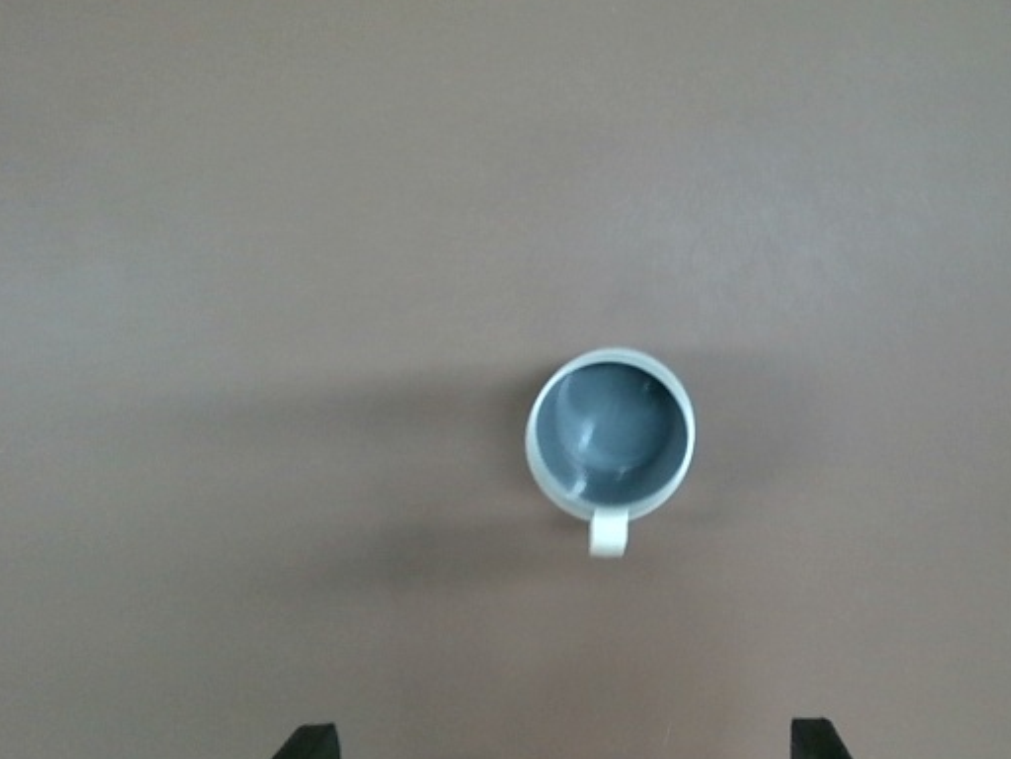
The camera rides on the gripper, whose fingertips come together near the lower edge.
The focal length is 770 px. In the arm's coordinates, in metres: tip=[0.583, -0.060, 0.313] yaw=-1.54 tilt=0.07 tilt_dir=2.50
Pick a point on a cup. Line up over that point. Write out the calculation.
Cup: at (609, 437)
Spot straight below the gripper: (614, 474)
Gap right in the picture ≈ -0.003 m
Gap up in the picture ≈ 0.020 m
Picture right, in the arm's axes = (cos(yaw), sin(yaw)) = (cos(-1.54), sin(-1.54)) = (0.031, -1.000)
Picture up, in the arm's axes = (-sin(yaw), cos(yaw)) = (1.000, 0.031)
Move = gap right * picture right + gap up * picture up = -0.003 * (0.031, -1.000) + 0.020 * (1.000, 0.031) = (0.020, 0.004) m
Goal = tip + move = (0.583, -0.060) + (0.020, 0.004) = (0.603, -0.056) m
Distance to move = sqrt(0.020^2 + 0.004^2) = 0.02040 m
Lined up before the move (within 0.02 m)? 0.02040 >= 0.02, so no
